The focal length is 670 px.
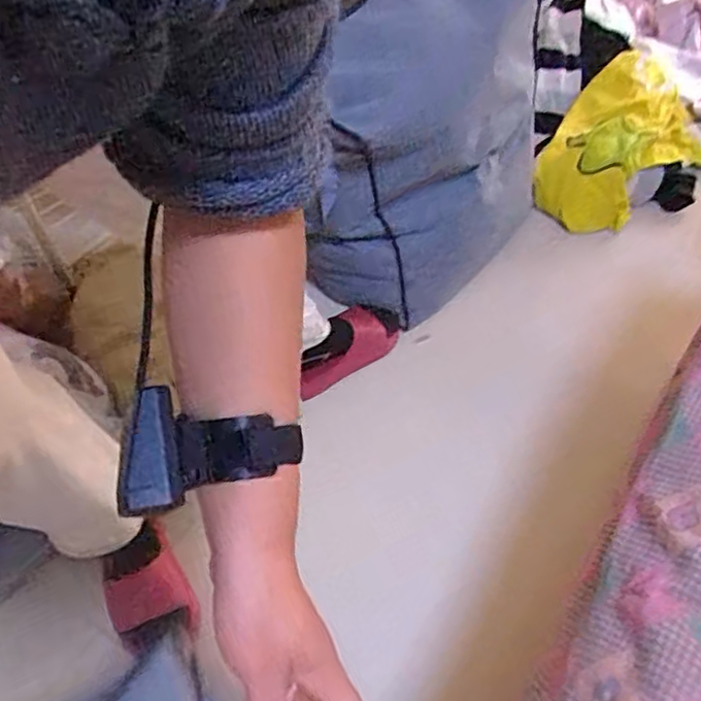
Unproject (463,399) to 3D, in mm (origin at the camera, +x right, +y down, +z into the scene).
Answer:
(270, 117, 1571)

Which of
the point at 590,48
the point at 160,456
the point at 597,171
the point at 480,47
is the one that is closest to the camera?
the point at 160,456

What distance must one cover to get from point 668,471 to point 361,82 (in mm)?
799

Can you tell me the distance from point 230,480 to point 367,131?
832mm

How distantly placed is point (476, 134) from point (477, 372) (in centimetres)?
66.4

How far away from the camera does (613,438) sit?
1381 mm

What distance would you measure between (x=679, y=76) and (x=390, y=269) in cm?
91.9

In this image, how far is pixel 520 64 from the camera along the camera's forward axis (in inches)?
43.33

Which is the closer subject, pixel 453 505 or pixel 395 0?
pixel 395 0

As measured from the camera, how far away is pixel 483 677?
51.32 inches

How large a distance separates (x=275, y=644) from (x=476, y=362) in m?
1.284

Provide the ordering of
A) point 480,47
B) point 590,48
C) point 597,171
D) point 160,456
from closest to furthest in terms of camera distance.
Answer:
point 160,456, point 480,47, point 597,171, point 590,48

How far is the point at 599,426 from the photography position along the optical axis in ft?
4.615

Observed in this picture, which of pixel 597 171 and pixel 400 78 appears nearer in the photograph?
pixel 400 78

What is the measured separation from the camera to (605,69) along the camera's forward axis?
1.422m

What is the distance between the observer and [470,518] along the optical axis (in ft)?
4.810

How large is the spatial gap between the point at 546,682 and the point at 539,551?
90.6 cm

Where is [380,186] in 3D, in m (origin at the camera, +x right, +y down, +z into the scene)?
(0.050, -0.257, 1.063)

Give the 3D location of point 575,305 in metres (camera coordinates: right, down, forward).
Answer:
(0.510, -0.101, 1.484)

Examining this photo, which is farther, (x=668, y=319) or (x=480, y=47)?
(x=668, y=319)

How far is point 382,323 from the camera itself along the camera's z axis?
1180 millimetres

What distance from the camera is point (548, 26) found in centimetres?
148.5

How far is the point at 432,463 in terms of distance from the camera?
5.038 feet
